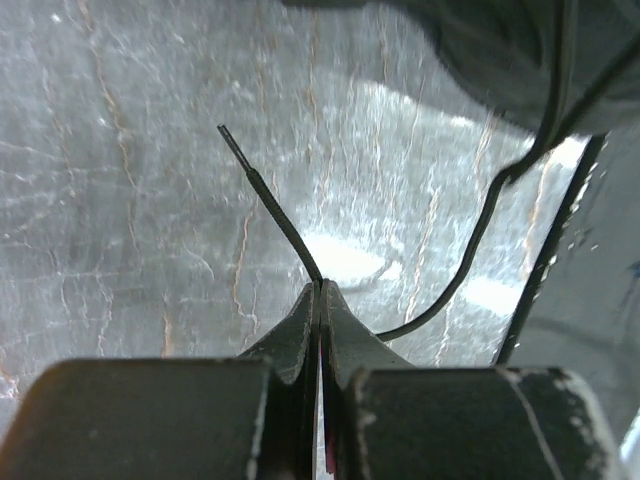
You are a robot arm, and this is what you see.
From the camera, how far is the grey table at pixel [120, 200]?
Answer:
approximately 16.9 cm
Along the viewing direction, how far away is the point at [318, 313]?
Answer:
approximately 11.2 cm
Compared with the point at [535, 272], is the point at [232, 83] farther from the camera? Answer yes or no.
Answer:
no
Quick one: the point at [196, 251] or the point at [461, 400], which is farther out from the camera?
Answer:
the point at [196, 251]
